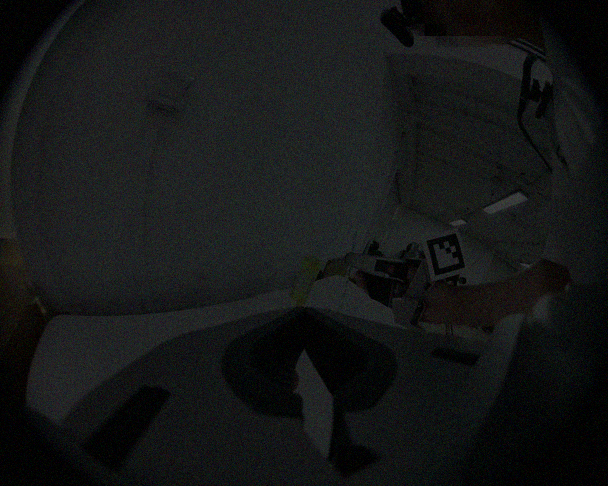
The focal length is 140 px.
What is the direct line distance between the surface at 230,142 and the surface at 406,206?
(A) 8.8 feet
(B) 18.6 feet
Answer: (B) 18.6 feet
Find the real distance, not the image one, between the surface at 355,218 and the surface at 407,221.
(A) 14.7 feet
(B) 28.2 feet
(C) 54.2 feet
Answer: (A) 14.7 feet
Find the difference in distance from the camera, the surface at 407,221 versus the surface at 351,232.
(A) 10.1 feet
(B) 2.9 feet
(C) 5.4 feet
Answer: (A) 10.1 feet
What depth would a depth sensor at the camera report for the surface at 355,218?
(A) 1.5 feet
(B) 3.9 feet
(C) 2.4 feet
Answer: (B) 3.9 feet
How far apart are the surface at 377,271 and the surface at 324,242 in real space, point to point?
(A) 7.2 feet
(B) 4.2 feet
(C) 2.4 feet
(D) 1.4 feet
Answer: (C) 2.4 feet
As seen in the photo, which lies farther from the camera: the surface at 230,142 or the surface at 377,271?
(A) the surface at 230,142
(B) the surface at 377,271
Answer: (A) the surface at 230,142
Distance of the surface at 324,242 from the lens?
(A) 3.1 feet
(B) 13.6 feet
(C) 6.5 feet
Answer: (A) 3.1 feet
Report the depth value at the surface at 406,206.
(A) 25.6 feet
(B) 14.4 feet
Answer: (B) 14.4 feet
